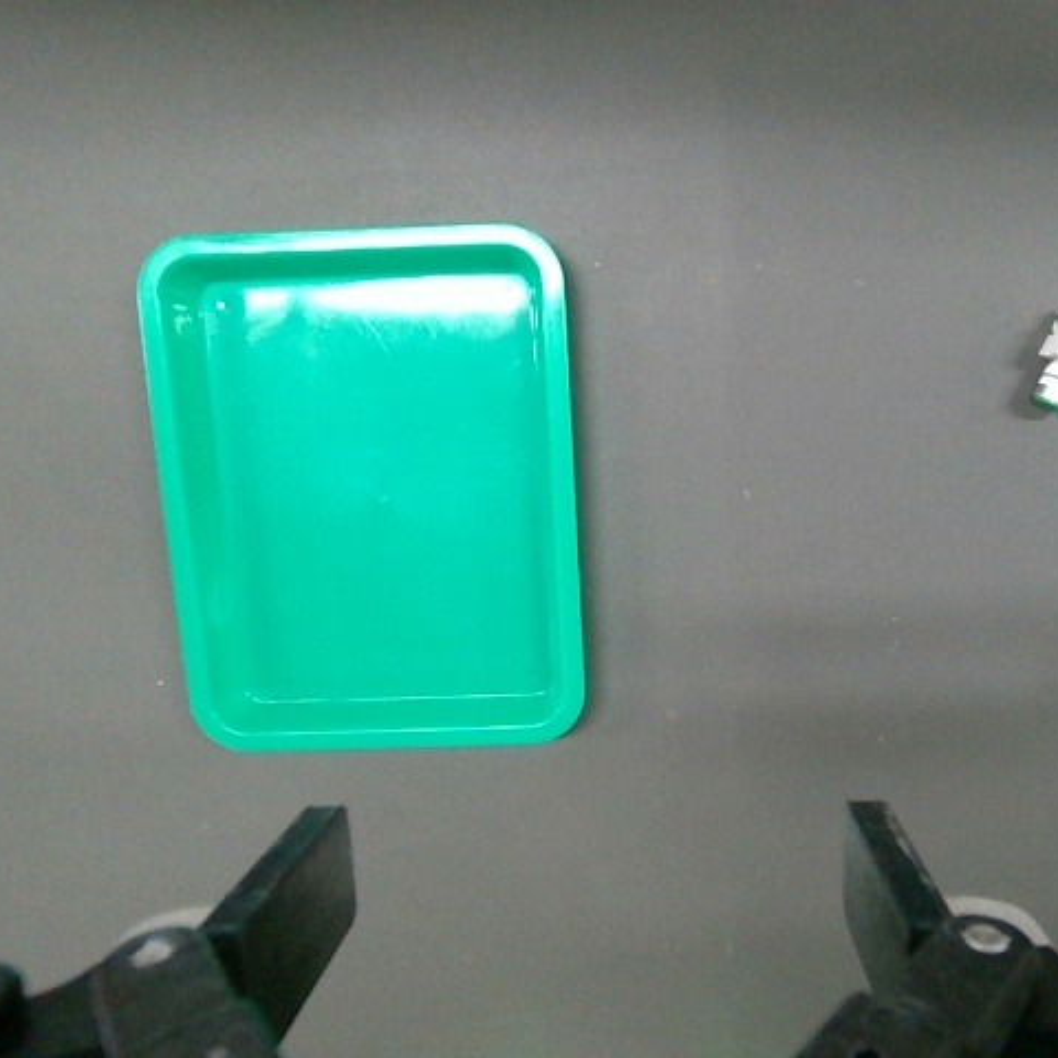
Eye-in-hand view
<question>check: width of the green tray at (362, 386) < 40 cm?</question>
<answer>Yes</answer>
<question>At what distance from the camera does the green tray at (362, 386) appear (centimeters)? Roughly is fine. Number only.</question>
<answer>56</answer>
